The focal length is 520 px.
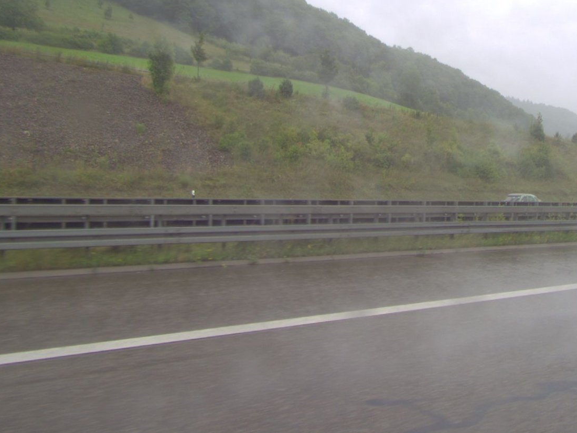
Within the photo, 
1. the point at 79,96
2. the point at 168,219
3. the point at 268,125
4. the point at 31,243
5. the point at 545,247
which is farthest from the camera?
the point at 268,125

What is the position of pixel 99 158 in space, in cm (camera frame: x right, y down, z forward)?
(-1185, -352, 3344)

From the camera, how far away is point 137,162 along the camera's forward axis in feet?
113

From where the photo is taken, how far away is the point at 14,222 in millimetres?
10895

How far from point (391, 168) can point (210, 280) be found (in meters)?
35.4

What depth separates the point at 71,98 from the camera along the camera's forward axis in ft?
134

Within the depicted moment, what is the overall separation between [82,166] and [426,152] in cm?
3182

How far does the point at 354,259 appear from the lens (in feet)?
40.4

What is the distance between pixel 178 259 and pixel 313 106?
147ft

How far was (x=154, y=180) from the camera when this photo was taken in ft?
108

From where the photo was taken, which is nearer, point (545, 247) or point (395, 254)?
point (395, 254)

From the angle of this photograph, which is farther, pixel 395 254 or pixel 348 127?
pixel 348 127

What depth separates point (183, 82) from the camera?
1947 inches

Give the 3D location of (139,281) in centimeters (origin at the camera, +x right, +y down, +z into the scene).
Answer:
(-282, 117, 1016)

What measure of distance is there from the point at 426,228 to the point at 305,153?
29143 millimetres

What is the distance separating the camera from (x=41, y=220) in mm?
11027

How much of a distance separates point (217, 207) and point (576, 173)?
197 ft

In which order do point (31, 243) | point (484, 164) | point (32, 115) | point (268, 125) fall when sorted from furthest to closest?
point (484, 164) → point (268, 125) → point (32, 115) → point (31, 243)

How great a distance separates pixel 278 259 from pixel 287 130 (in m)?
34.7

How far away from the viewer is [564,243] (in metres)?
16.1

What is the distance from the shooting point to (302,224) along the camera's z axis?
1162 cm

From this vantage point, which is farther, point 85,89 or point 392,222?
point 85,89

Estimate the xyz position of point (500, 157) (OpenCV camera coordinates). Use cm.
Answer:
(2267, -603, 5340)
